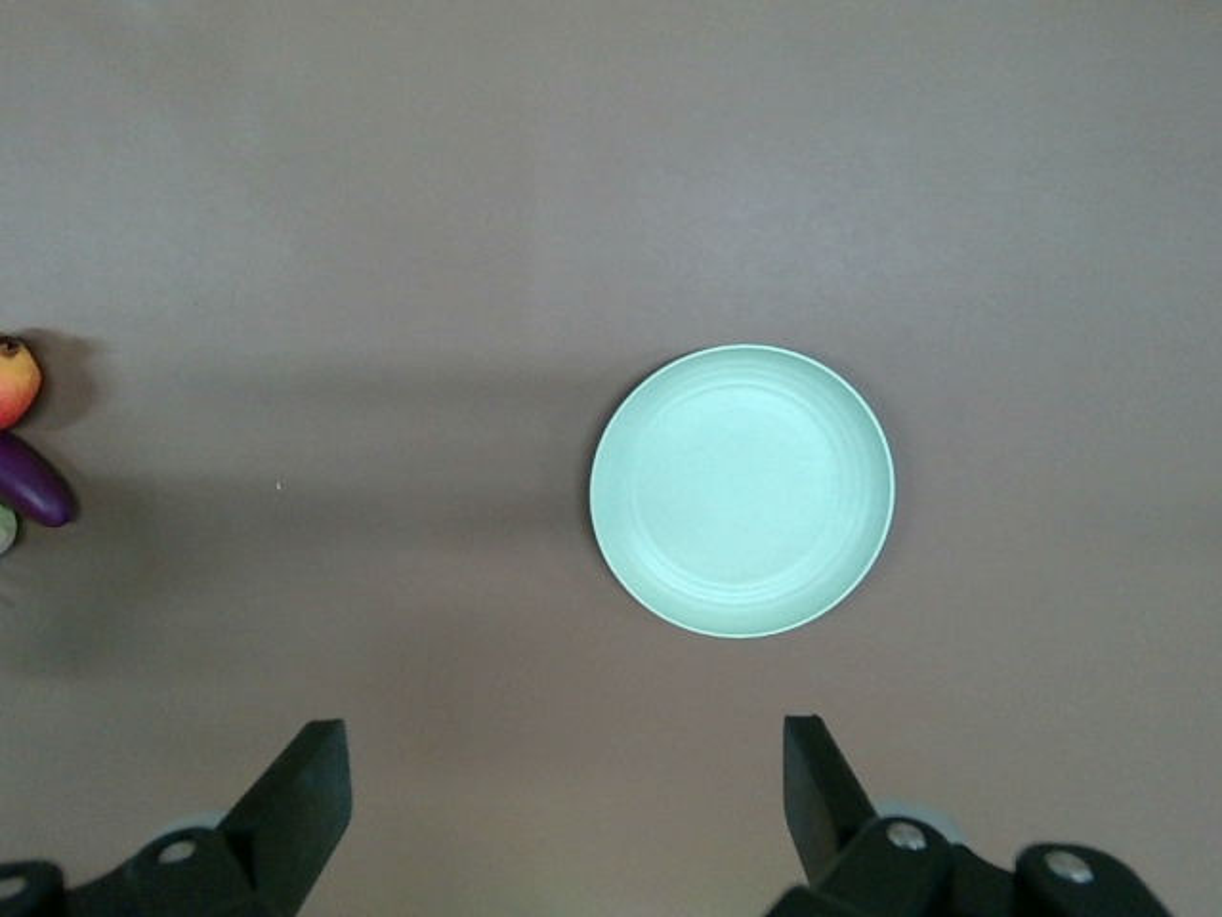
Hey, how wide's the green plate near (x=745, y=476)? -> 22.8 cm.
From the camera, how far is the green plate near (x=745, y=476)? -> 56.5 cm.
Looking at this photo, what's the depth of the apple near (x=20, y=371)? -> 54.4 cm.
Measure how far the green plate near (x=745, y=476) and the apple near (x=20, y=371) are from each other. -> 54.8 cm.
